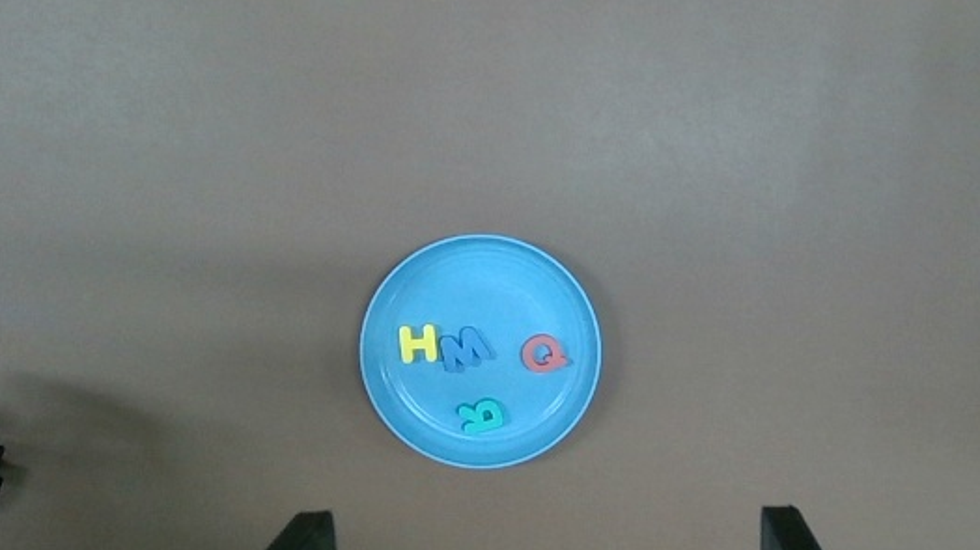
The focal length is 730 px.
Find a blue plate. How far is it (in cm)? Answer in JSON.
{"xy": [478, 330], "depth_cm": 61.1}
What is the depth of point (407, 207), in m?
0.604
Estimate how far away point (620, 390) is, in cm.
62.8
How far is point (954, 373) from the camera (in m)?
0.644
